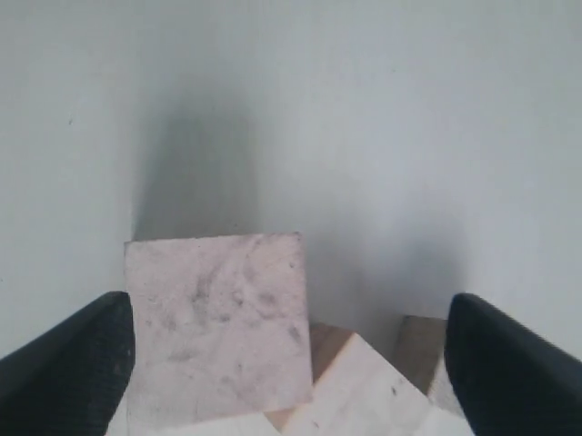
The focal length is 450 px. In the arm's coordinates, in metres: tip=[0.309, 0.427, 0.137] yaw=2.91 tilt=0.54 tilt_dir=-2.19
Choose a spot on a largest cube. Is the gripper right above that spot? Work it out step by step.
Largest cube: at (216, 322)
Going straight down, the gripper lands at: (244, 299)
Offset right in the picture ≈ -0.011 m
Offset up in the picture ≈ -0.010 m
Picture right, in the arm's axes = (cos(yaw), sin(yaw)) = (cos(2.91), sin(2.91)) = (-0.973, 0.230)
Picture up, in the arm's axes = (-sin(yaw), cos(yaw)) = (-0.230, -0.973)
Move = offset right × picture right + offset up × picture up = -0.011 × (-0.973, 0.230) + (-0.010) × (-0.230, -0.973) = (0.013, 0.007) m
Target = tip + move = (0.309, 0.427) + (0.013, 0.007) = (0.322, 0.434) m
Length of the move = √(0.013² + 0.007²) = 0.015 m
Lined up (within 0.02 m)? 0.015 < 0.02, so yes
